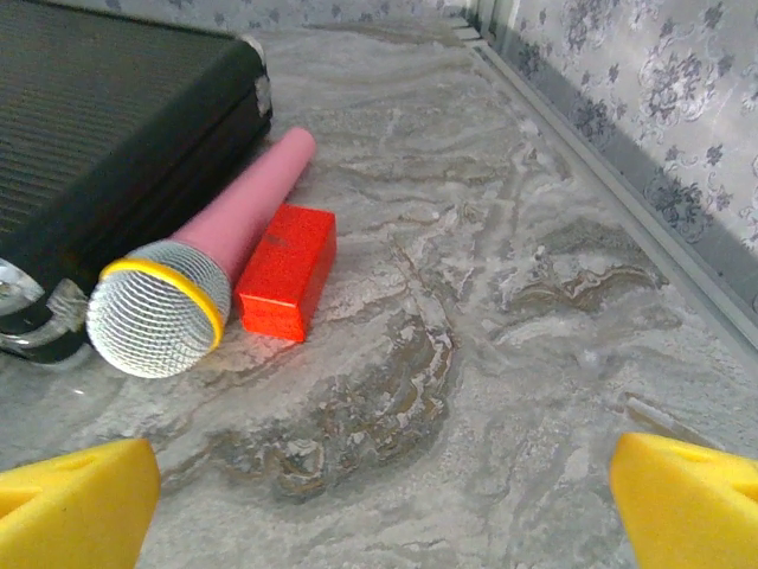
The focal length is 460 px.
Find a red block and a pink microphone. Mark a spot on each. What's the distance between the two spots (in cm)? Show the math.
Red block: at (287, 270), depth ≈ 20.5 cm
Pink microphone: at (209, 273), depth ≈ 18.9 cm
Offset across the image ≈ 2.9 cm
Depth offset = 20.5 - 18.9 = 1.6 cm
Straight-line distance = √(offset across the image² + depth offset²) = √(2.9² + 1.6²) = 3.3 cm
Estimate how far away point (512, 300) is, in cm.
23.7
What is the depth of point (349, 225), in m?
0.27
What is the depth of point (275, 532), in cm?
16.5
